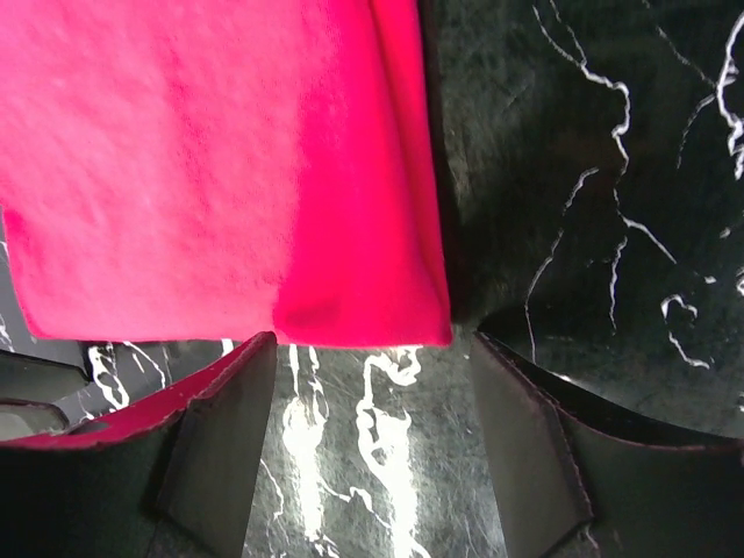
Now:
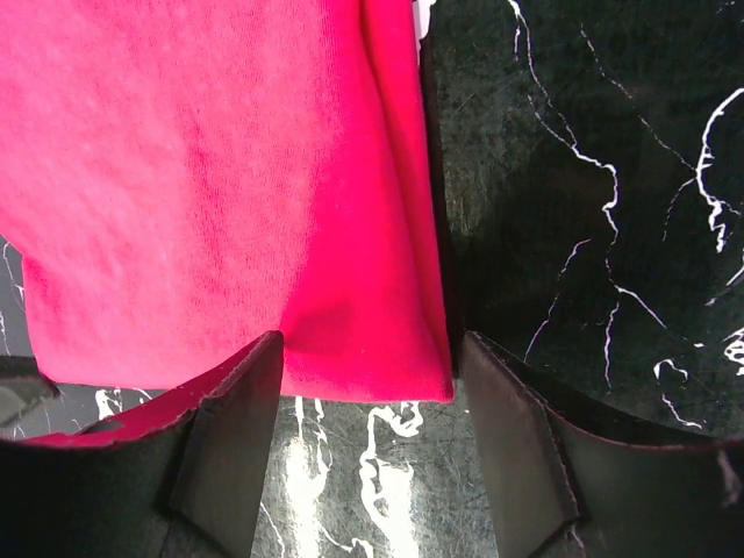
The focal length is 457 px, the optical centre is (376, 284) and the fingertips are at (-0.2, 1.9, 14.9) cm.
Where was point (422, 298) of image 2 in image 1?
[420, 241]
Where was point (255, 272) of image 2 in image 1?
[242, 213]
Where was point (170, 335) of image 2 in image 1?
[157, 284]
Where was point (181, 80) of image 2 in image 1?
[156, 4]
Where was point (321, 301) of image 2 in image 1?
[313, 242]
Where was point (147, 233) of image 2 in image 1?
[128, 176]
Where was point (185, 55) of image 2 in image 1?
out of view
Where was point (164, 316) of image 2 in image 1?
[150, 264]
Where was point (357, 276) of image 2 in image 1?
[350, 213]
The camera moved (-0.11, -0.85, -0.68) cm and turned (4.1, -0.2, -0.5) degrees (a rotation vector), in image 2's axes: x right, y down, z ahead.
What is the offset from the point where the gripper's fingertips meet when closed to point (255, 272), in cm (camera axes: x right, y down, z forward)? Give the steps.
Same point in image 1: (242, 213)
Lens distortion: small
Corrected for the turn = (242, 213) rotated by (-4.1, 0.2, 0.5) degrees = (245, 245)
Disparity in y = 245 − 272 = -27 px
Pixels from centre = 245 − 284 = -39 px
Depth = (focal length × move down − pixels from centre × move ahead) / disparity = (457 × (-0.85) − (-39) × (-0.68)) / (-27) = (-388.45 − 26.52) / (-27) = -414.97 / (-27) = 15.4 cm
Right of the camera = (x − centre x) × depth / focal length = (255 − 376) × 15.4 / 457 = -4.1 cm
Down from the camera = (y − centre y) × depth / focal length = (272 − 284) × 15.4 / 457 = -0.4 cm
From the fingertips = (right, down, depth) − fingertips = (-4.1, -0.4, 15.4) − (-0.2, 1.9, 14.9) = (-3.9, -2.3, 0.5) cm
If I closed now, would that point be between the fingertips? no
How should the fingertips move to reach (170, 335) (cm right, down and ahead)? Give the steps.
Same point in image 1: (157, 284)
Lens distortion: small
Corrected for the turn = (157, 284) rotated by (-4.1, 0.2, 0.5) degrees = (158, 315)
Disparity in y = 315 − 335 = -20 px
Pixels from centre = 315 − 284 = 31 px
Depth = (focal length × move down − pixels from centre × move ahead) / disparity = (457 × (-0.85) − 31 × (-0.68)) / (-20) = (-388.45 − (-21.08)) / (-20) = -367.37 / (-20) = 18.4 cm
Right of the camera = (x − centre x) × depth / focal length = (170 − 376) × 18.4 / 457 = -8.3 cm
Down from the camera = (y − centre y) × depth / focal length = (335 − 284) × 18.4 / 457 = 2.1 cm
From the fingertips = (right, down, depth) − fingertips = (-8.3, 2.1, 18.4) − (-0.2, 1.9, 14.9) = (-8.1, 0.2, 3.5) cm
If I closed now, would that point be between the fingertips? no
